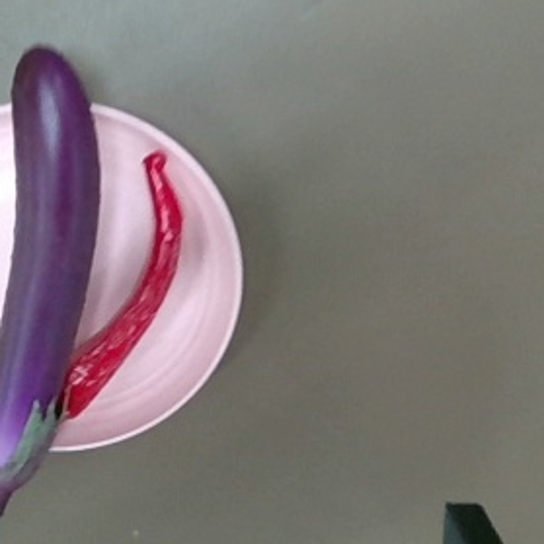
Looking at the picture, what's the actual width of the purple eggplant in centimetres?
3.9 centimeters
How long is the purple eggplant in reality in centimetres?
22.5 centimeters
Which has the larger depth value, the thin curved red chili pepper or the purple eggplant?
the thin curved red chili pepper
